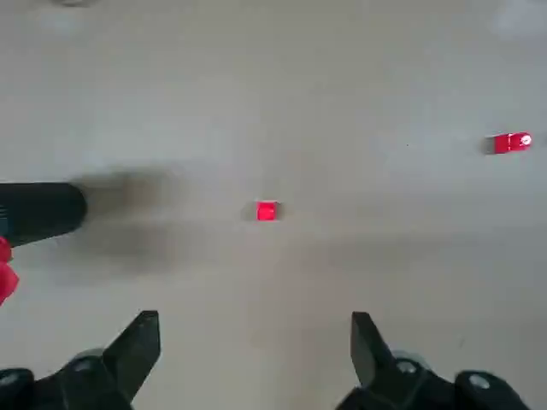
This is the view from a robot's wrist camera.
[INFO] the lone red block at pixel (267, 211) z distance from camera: 59 cm
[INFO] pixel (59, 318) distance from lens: 63 cm
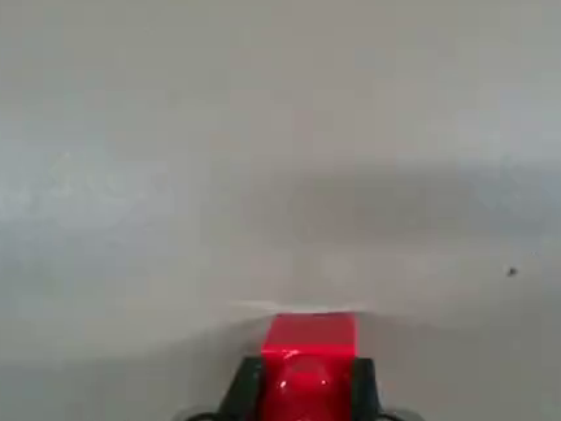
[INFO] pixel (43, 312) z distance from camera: 19 cm
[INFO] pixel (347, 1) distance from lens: 19 cm
